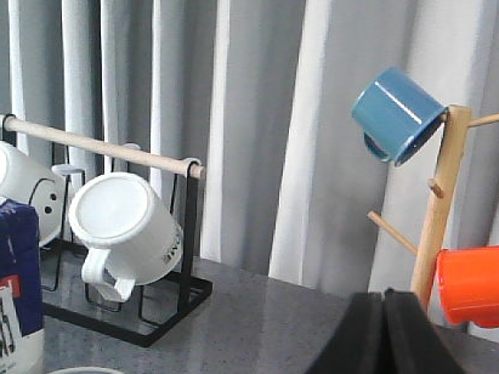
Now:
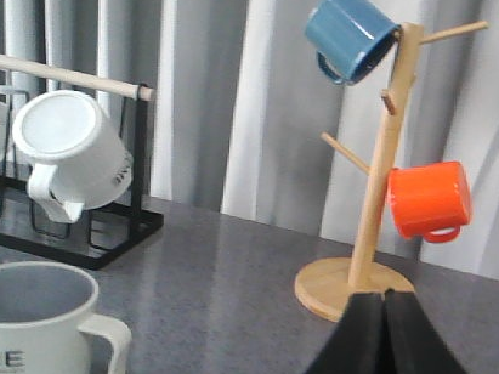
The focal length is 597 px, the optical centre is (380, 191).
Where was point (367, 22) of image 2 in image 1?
[414, 105]
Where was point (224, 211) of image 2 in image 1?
[271, 275]
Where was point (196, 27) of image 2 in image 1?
[246, 96]
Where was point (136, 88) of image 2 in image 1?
[187, 165]
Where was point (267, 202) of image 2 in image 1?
[313, 267]
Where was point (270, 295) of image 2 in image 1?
out of view
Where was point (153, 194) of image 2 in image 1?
[203, 256]
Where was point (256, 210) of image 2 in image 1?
[303, 274]
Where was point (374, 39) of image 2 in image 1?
[422, 123]
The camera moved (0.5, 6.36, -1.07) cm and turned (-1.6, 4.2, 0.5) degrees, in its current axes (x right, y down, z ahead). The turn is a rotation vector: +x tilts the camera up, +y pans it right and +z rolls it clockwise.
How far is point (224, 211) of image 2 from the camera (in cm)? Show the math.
Same point in image 1: (271, 275)
Lens distortion: small
With the camera's turn undone = (271, 275) rotated by (1.6, -4.2, -0.5) degrees = (226, 260)
Parallax in y = 260 − 211 = 49 px
Pixels from centre = 260 − 191 = 69 px
Depth = (focal length × move down − pixels from centre × move ahead) ÷ parallax = (597 × 6.36 − 69 × (-1.07)) ÷ 49 = (3796.92 − (-73.83)) ÷ 49 = 3870.75 ÷ 49 = 79.0 cm
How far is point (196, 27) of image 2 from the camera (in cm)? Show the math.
Same point in image 1: (246, 96)
Lens distortion: small
With the camera's turn undone = (246, 96) rotated by (1.6, -4.2, -0.5) degrees = (197, 78)
Parallax in y = 78 − 27 = 51 px
Pixels from centre = 78 − 191 = -113 px
Depth = (focal length × move down − pixels from centre × move ahead) ÷ parallax = (597 × 6.36 − (-113) × (-1.07)) ÷ 51 = (3796.92 − 120.91) ÷ 51 = 3676.01 ÷ 51 = 72.1 cm
